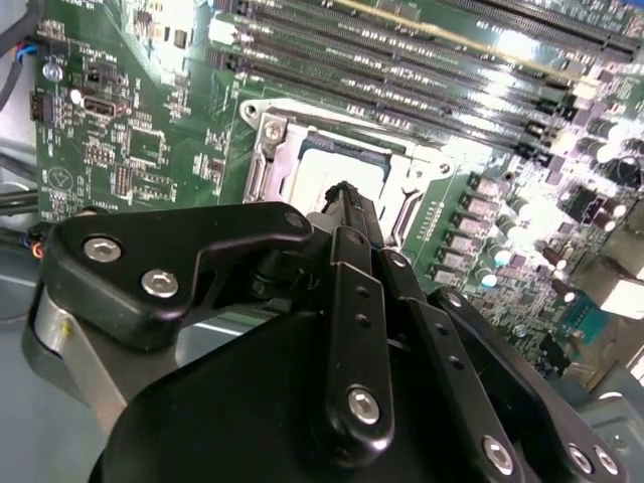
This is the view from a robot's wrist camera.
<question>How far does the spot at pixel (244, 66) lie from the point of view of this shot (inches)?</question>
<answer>Approximately 6.7 in</answer>
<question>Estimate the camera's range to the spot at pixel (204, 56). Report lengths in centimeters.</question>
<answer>Approximately 17.2 cm</answer>
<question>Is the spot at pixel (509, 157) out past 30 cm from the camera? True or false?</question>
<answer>False</answer>
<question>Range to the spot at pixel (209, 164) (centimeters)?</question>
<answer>Approximately 19.4 cm</answer>
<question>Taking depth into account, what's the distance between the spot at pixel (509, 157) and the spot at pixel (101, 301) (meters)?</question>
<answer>Approximately 0.183 m</answer>
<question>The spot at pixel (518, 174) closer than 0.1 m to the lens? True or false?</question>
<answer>False</answer>
